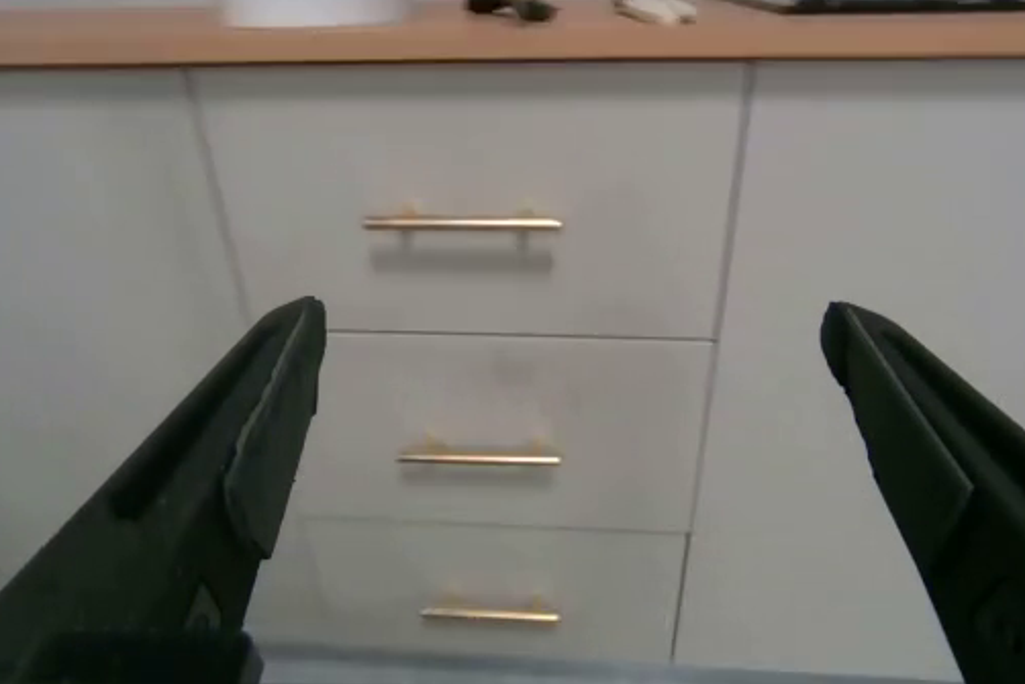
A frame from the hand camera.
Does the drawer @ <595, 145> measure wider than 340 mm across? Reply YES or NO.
NO.

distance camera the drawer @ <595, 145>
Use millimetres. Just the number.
464

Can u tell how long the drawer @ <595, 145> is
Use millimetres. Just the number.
380

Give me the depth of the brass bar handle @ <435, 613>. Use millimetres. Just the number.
761

